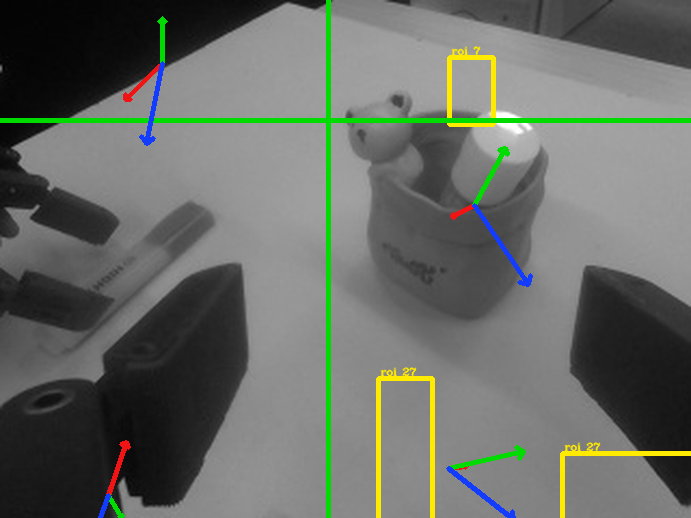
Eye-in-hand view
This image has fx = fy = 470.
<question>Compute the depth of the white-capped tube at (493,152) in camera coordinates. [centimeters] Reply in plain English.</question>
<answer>Its depth is about 16.2 centimeters.</answer>
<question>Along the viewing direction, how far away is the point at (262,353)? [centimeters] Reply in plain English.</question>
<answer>The depth is 24.7 centimeters.</answer>
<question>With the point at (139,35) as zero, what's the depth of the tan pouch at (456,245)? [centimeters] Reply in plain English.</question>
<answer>Something like -43.6 centimeters.</answer>
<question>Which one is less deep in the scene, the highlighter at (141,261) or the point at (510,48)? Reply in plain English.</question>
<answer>The highlighter at (141,261), by the look of it.</answer>
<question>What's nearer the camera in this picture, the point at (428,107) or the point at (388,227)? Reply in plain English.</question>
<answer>Going with the point at (388,227).</answer>
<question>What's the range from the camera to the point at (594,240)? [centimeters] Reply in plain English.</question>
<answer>I'd say 26.1 centimeters.</answer>
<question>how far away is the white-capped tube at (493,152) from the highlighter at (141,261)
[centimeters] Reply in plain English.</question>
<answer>roughly 21.9 centimeters</answer>
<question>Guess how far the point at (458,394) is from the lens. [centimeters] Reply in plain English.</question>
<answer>Depth: 21.6 centimeters.</answer>
